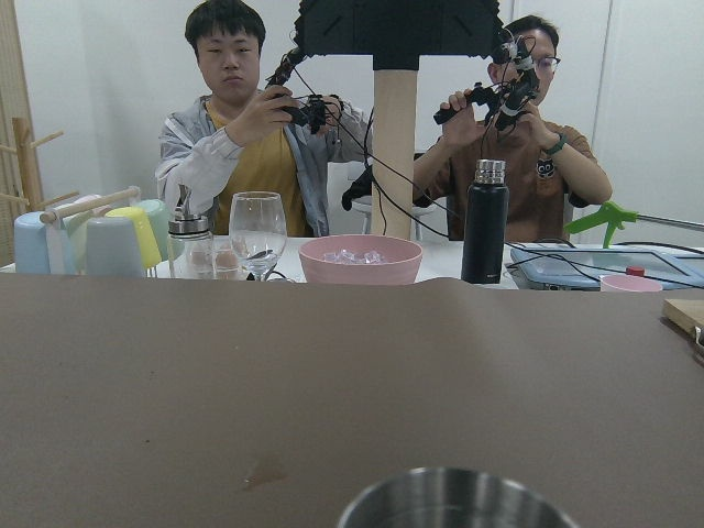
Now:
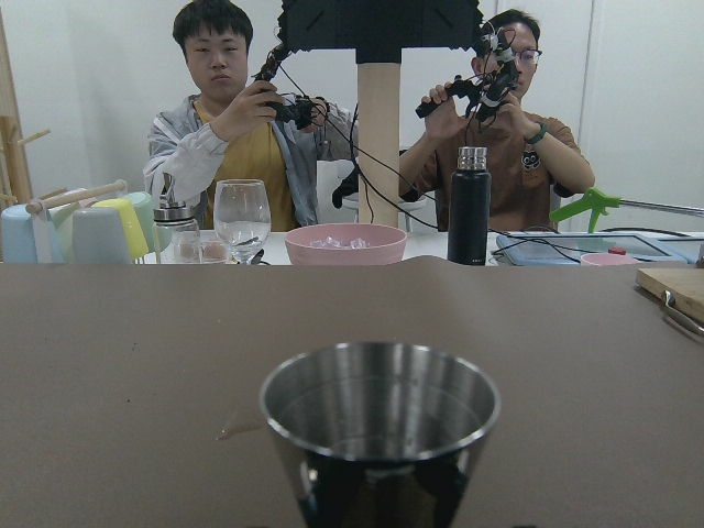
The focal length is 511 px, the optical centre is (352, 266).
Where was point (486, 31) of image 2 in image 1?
[505, 38]
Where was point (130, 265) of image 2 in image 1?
[144, 280]
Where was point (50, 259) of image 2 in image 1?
[62, 269]
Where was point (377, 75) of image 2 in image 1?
[394, 82]
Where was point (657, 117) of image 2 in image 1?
[672, 125]
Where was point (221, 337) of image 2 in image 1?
[240, 367]
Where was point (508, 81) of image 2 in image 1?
[528, 90]
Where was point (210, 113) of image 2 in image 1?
[222, 115]
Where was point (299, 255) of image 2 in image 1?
[314, 270]
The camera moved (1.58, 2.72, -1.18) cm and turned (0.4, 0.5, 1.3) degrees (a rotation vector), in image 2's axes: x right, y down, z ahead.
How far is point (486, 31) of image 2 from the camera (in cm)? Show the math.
In image 1: (505, 38)
Lens distortion: small
Without the rotation = (505, 38) rotated by (-0.4, -0.5, -1.3) degrees = (495, 39)
Disparity in x = 495 - 486 = 9 px, too small to triangulate
Depth by eye ~ 113.3 cm
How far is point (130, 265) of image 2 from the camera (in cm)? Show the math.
In image 1: (144, 280)
Lens distortion: small
Without the rotation = (144, 280) rotated by (-0.4, -0.5, -1.3) degrees = (139, 288)
Disparity in y = 288 - 265 = 23 px
Pixels from centre = 288 - 266 = 22 px
Depth = (focal length * move down - pixels from centre * move ahead) / disparity = (511 * 2.72 - 22 * (-1.18)) / 23 = (1389.92 - (-25.96)) / 23 = 1415.88 / 23 = 61.6 cm
